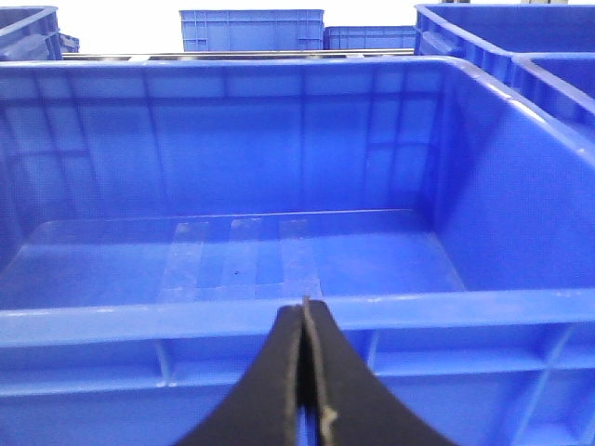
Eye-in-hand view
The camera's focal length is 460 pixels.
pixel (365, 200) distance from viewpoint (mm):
482
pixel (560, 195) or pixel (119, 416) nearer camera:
pixel (119, 416)
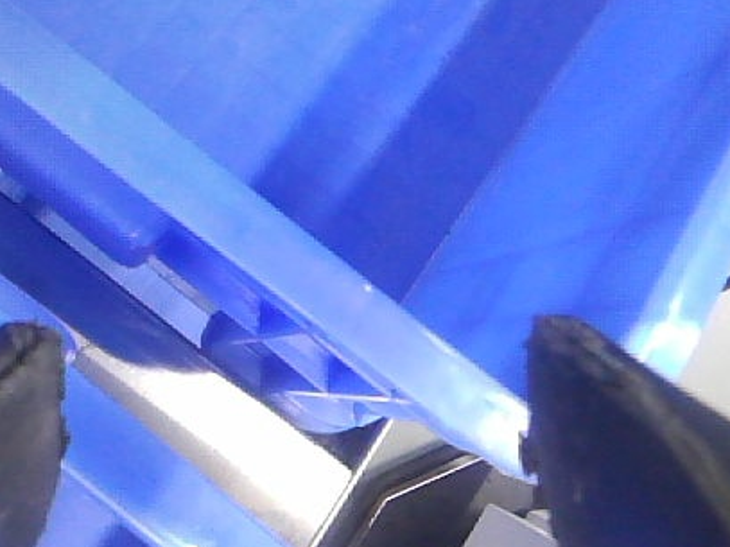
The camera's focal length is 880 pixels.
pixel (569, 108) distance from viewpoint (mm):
365
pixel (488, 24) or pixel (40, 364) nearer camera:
pixel (40, 364)
